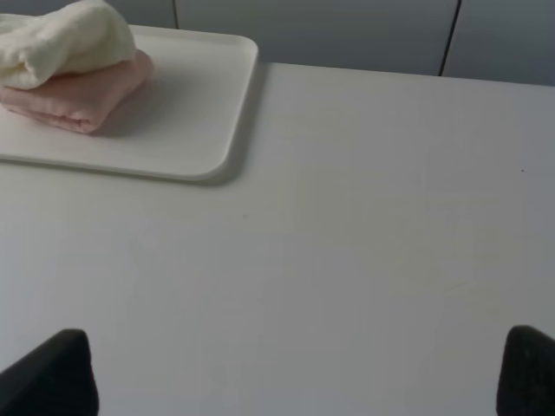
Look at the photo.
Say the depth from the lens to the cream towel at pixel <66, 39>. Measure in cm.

48.1 cm

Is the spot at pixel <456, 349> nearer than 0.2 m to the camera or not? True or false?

False

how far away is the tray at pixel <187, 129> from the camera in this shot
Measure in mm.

559 mm

